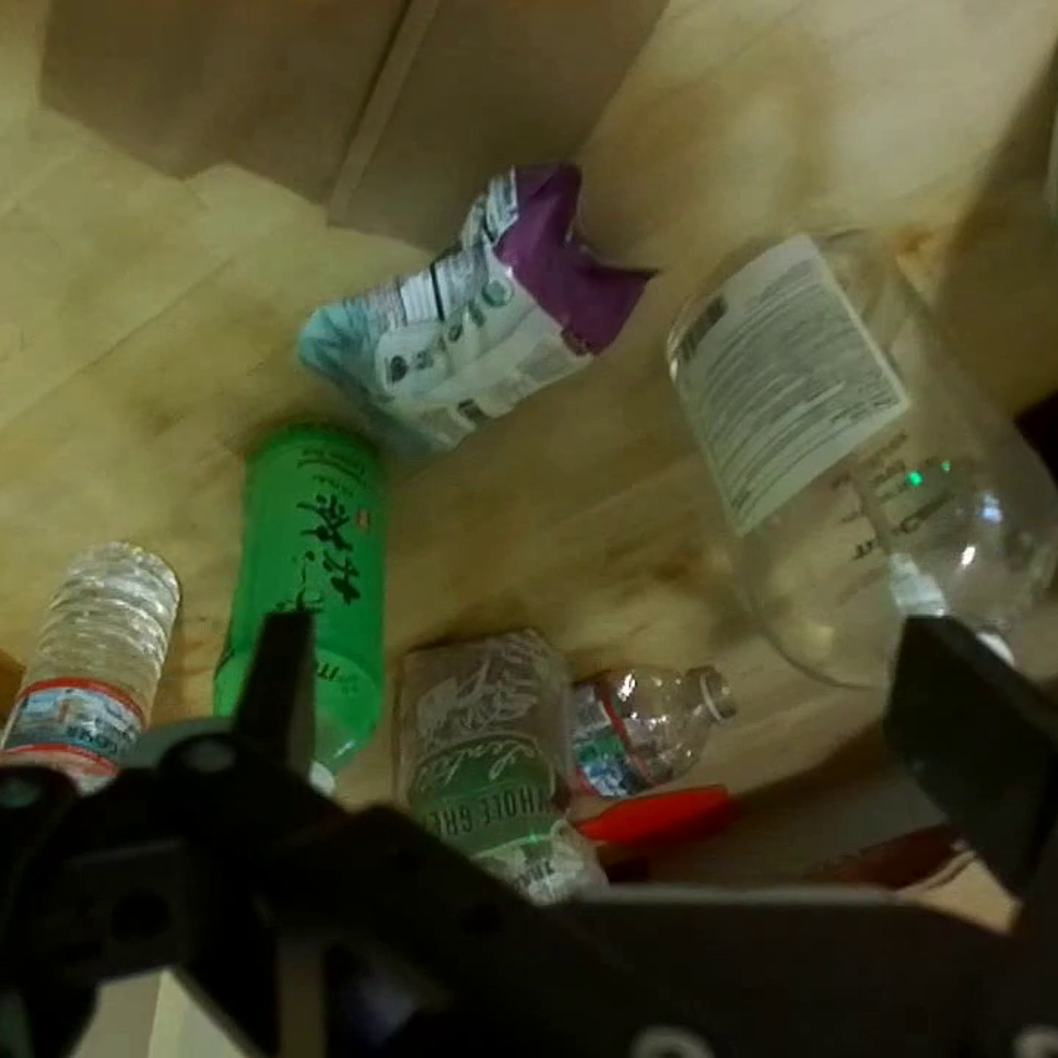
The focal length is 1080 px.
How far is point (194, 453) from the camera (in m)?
0.518
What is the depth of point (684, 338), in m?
0.448
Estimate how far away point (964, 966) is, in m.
0.087
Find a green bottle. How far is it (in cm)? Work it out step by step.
Pixel: (312, 468)
Endpoints: (235, 591), (382, 613)
Size in the image = √((382 - 235)² + (613 - 591)²) = 149 px
Actual size ≈ 5.9 cm
Depth = focal length · actual size / size in the image = 1080 · 5.9 / 149 = 42.8 cm
